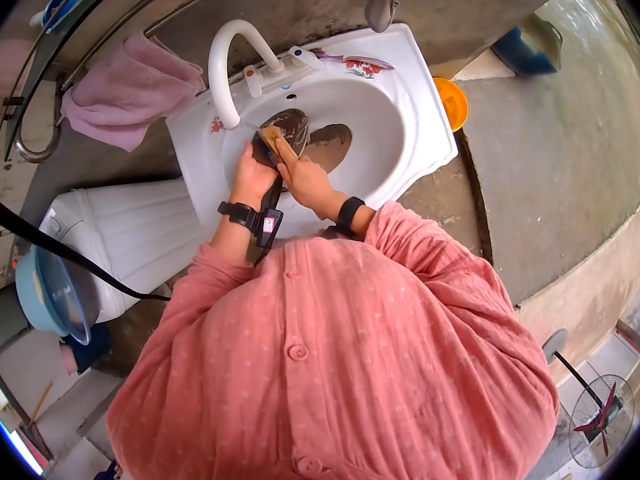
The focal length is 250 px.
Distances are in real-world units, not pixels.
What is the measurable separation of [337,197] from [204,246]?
0.755 ft

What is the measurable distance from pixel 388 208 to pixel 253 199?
22.7 cm

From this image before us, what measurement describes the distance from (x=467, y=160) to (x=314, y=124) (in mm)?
917

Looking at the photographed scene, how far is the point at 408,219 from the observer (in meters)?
0.339

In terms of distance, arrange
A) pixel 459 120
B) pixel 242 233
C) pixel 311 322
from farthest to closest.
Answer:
pixel 459 120 → pixel 242 233 → pixel 311 322

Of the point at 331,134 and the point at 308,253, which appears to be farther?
the point at 331,134

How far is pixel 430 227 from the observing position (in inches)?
13.30

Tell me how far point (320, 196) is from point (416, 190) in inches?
38.22

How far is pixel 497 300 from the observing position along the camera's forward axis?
0.215 meters

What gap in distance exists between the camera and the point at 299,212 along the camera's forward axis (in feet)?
1.877

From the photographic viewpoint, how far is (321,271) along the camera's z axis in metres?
0.255

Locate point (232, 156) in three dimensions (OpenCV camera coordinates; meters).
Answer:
(-0.195, -0.183, 0.497)

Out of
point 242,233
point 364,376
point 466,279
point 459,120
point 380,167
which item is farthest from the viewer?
point 459,120

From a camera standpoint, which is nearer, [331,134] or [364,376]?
[364,376]

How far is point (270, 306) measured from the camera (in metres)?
0.215

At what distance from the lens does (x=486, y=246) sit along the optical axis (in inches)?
46.04

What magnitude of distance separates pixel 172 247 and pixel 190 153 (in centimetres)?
50.8

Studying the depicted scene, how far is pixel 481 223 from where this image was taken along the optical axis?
114.7 cm

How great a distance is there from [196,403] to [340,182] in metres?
0.527

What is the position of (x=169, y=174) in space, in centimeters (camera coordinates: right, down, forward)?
(-62.0, -25.8, 84.7)

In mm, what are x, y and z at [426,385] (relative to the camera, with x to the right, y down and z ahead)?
(74, 103, 139)

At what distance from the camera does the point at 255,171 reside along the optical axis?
429 millimetres
